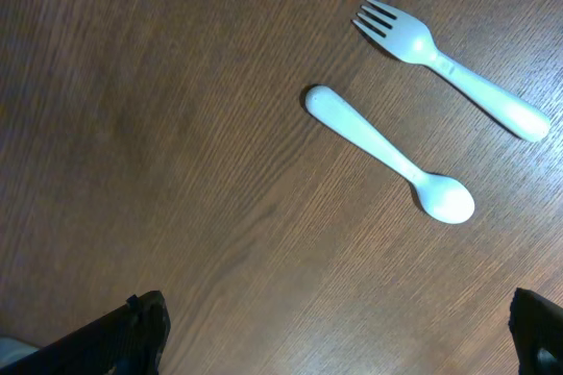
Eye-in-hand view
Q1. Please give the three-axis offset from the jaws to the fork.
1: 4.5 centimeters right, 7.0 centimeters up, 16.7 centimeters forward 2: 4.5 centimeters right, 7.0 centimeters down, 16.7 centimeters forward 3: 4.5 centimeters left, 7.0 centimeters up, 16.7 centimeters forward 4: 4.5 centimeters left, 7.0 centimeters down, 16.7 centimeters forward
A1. 1

